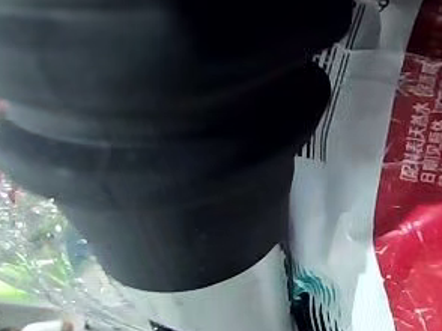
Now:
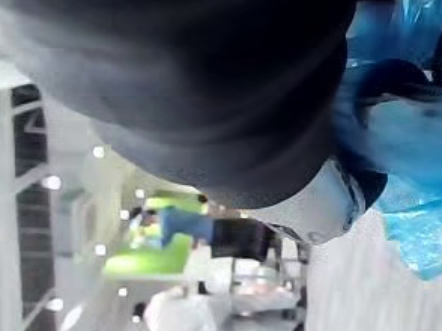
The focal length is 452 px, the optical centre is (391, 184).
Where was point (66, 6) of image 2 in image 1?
on the gripper
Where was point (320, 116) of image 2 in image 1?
on the gripper
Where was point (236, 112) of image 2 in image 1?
on the gripper
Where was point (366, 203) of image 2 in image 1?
on the gripper
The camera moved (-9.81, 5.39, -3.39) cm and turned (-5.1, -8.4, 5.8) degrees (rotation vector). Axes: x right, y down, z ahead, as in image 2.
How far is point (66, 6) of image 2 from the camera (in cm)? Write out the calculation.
In image 1: it moves with the camera, so can't triangulate
Depth by eye ≈ 4.2 cm
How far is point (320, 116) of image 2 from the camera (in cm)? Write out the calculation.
In image 1: it moves with the camera, so can't triangulate
Depth by eye ≈ 7.6 cm
